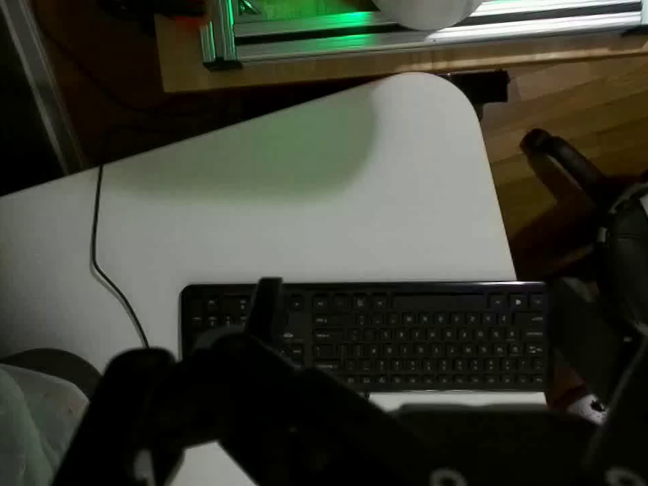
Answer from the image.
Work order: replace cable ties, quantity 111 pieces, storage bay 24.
**I'm trying to tell which is farther from the camera, the surface at (44,55) or the keyboard located at (437,337).**
The surface at (44,55)

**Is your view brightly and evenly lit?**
No, the lighting is dim and uneven, with deep shadows in several areas.

**How far into the scene is the surface at (4,261), counting from the camera?**
Around 61.2 cm

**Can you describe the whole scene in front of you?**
I'm looking down at a white table with a rounded corner, where a black keyboard lies and a dark cable runs across the surface. Dark, out-of-focus shapes cover much of the lower part of my view. Beyond the table are a wooden surface with a metal frame lit in green, a wooden floor and part of what looks like a black chair.

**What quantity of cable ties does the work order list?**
The work order lists 111 pieces.

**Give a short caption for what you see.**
Black keyboard on a white desk

